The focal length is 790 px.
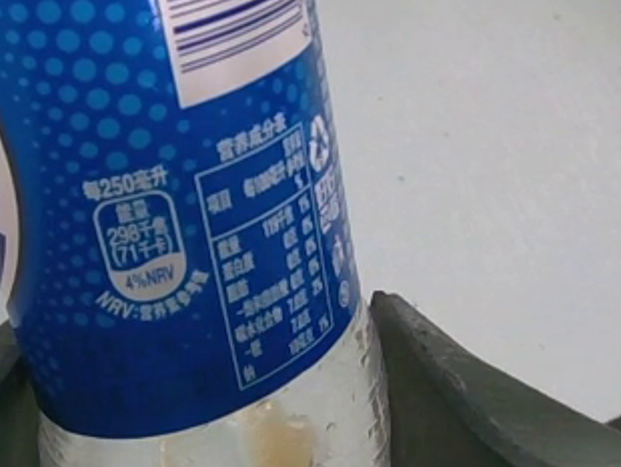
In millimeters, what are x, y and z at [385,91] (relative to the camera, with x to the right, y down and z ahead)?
(28, -55, 304)

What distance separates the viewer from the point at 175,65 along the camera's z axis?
0.086 metres

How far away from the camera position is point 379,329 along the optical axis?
5.46 inches

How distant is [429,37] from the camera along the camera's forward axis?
303mm

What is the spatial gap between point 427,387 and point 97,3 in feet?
0.224

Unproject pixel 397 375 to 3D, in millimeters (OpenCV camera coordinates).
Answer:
(14, 23, 130)

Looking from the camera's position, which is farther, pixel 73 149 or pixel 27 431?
pixel 27 431

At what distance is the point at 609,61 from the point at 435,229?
3.44 inches

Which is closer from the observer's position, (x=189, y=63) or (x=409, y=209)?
(x=189, y=63)

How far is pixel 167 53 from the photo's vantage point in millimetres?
85

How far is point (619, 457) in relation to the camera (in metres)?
0.080

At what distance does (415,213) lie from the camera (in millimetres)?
301

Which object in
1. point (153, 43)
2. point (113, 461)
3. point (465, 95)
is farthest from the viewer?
point (465, 95)

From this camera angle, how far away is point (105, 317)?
0.095 meters

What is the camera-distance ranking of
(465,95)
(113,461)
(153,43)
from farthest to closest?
(465,95), (113,461), (153,43)

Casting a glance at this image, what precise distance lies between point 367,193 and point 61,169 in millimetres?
222

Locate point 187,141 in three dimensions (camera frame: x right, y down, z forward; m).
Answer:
(-0.014, -0.011, 0.089)

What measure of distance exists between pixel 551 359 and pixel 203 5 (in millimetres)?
240

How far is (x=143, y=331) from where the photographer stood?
0.315 ft

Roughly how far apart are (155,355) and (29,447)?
0.115 ft

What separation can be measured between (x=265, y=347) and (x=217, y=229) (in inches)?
0.72

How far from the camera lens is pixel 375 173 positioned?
0.995 feet
